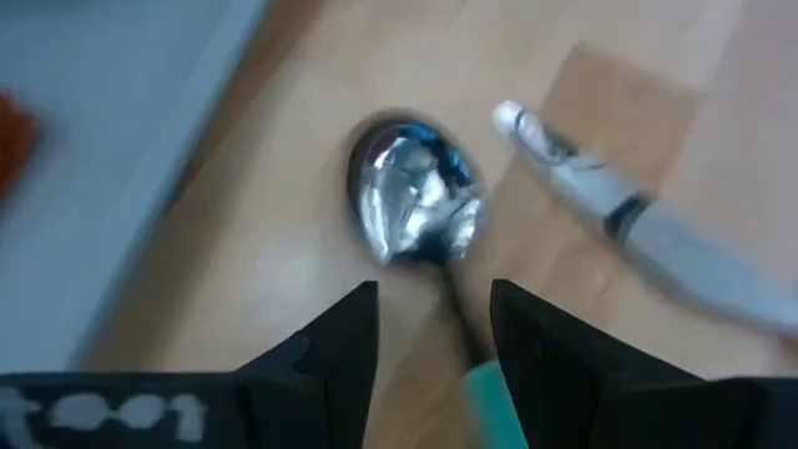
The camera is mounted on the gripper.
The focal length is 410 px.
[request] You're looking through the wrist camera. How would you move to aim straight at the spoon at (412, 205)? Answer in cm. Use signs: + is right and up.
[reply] [-0.7, 2.1]
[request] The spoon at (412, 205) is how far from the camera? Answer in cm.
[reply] 12.1
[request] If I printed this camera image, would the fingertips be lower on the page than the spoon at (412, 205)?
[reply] yes
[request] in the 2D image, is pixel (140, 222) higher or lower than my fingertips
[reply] higher
